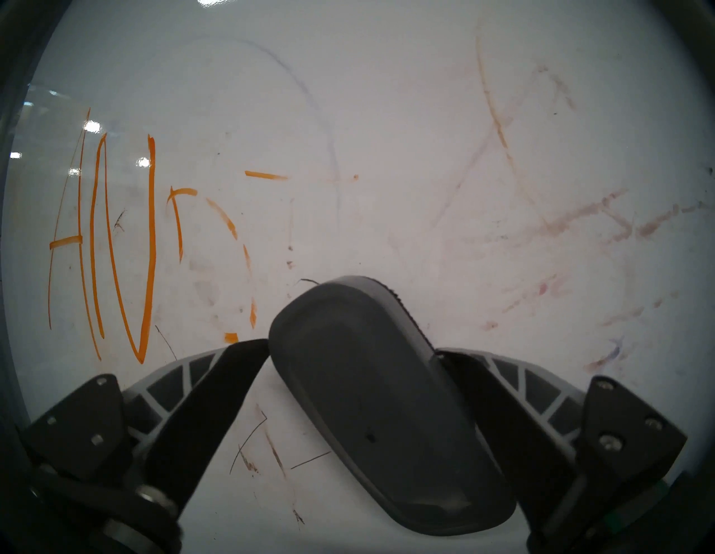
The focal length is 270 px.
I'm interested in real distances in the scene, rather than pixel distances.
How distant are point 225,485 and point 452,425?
153 millimetres

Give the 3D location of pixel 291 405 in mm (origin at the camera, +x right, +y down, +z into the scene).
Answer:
(-32, 68, 134)

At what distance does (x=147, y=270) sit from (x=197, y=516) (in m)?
0.179

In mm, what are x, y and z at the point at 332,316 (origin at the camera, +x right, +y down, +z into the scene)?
(-7, 14, 87)

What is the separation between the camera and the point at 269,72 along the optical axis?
12.2cm

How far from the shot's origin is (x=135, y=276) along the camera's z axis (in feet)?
0.480

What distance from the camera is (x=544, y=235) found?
0.348ft

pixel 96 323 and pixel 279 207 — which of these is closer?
pixel 279 207

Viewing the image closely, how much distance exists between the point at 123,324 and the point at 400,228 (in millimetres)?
176

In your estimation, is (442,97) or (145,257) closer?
(442,97)

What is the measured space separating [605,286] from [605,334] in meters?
0.022

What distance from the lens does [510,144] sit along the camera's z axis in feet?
0.346

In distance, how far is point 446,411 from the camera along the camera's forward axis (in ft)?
0.281

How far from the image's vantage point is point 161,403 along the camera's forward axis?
61mm

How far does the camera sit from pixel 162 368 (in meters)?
0.073

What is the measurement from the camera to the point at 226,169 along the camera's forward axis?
0.426 feet

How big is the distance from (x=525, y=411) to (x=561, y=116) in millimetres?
119

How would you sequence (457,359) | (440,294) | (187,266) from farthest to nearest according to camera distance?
1. (187,266)
2. (440,294)
3. (457,359)

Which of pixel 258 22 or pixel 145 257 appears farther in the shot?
pixel 145 257

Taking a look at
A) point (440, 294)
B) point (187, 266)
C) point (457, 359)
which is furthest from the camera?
point (187, 266)

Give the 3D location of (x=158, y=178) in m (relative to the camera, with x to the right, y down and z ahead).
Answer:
(-0.109, -0.052, 0.138)

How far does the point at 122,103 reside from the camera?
140 mm

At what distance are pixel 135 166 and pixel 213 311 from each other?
0.327 feet
